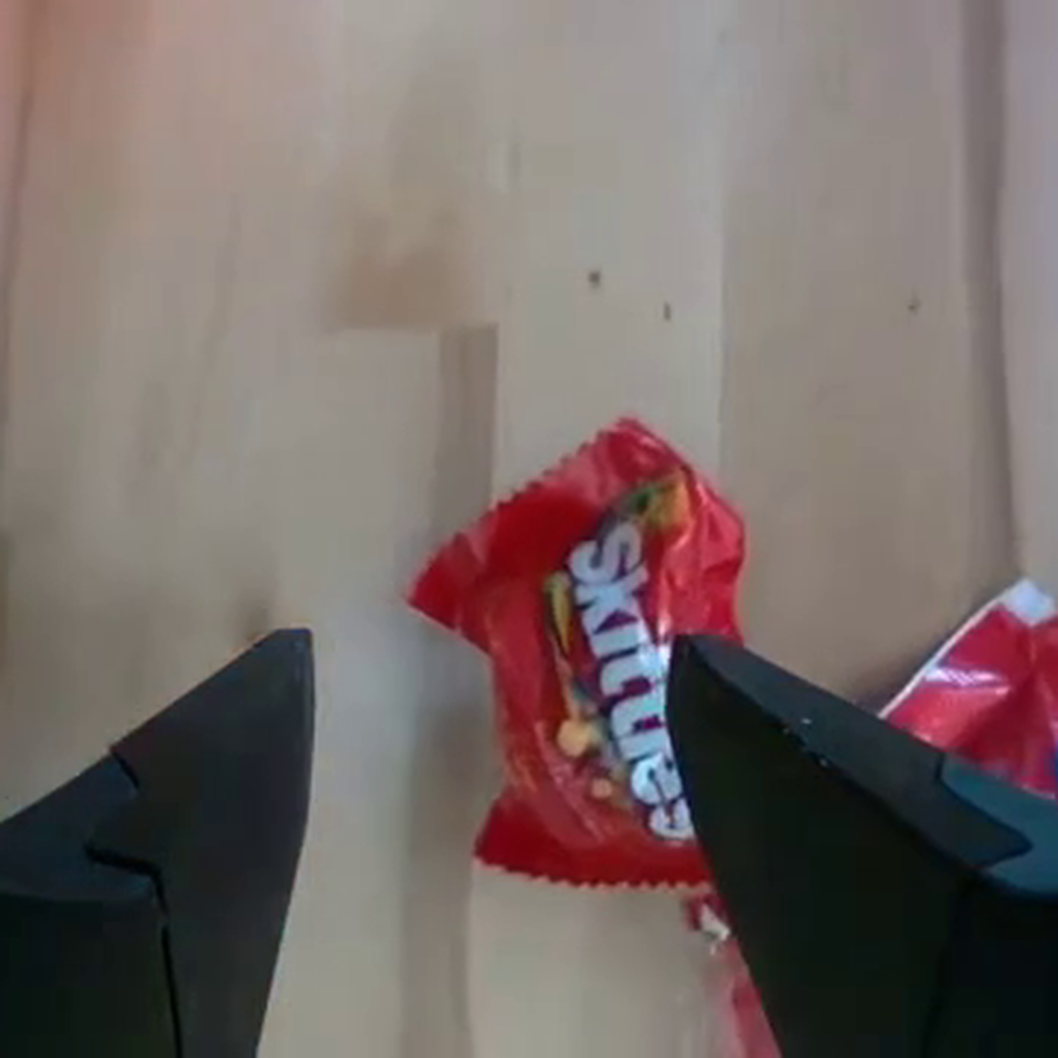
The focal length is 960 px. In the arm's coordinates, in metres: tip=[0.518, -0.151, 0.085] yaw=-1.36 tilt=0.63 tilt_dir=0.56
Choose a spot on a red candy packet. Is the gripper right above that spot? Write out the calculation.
Red candy packet: pixel (603, 692)
Going straight down, the gripper lands at: (566, 704)
Offset right in the picture: about 0.006 m
Offset up in the picture: about 0.002 m
Picture right, in the arm's axes = (cos(yaw), sin(yaw)) = (cos(-1.36), sin(-1.36)) = (0.209, -0.978)
Picture up, in the arm's axes = (-sin(yaw), cos(yaw)) = (0.978, 0.209)
Move = offset right * picture right + offset up * picture up = 0.006 * (0.209, -0.978) + 0.002 * (0.978, 0.209) = (0.003, -0.005) m
Target = tip + move = (0.518, -0.151) + (0.003, -0.005) = (0.521, -0.156) m
Length of the move = sqrt(0.003^2 + (-0.005)^2) = 0.006 m
Lined up (within 0.02 m)? 0.006 < 0.02, so yes
